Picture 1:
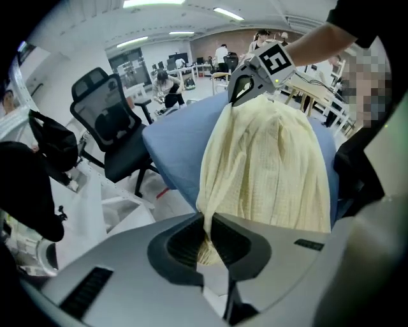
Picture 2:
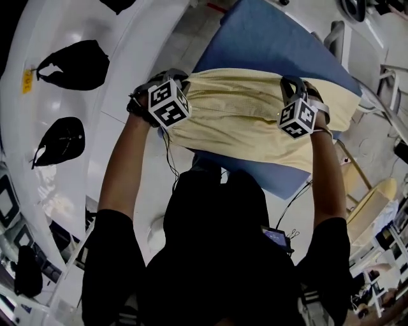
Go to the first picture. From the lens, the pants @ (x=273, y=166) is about 16.4 cm away.
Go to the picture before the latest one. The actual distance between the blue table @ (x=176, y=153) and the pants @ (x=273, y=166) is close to 22.2 cm.
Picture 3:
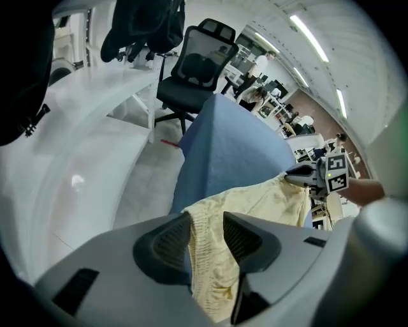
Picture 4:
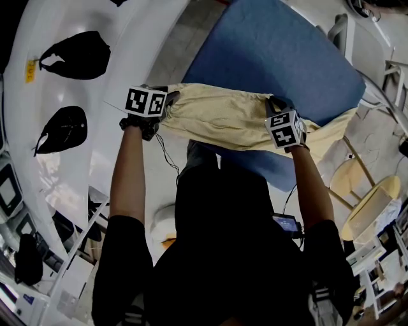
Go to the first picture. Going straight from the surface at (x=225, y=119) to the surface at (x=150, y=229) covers 22.5 cm.
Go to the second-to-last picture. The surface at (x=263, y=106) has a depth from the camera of 284.2 cm.
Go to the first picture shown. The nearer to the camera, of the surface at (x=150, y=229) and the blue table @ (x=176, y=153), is the surface at (x=150, y=229).
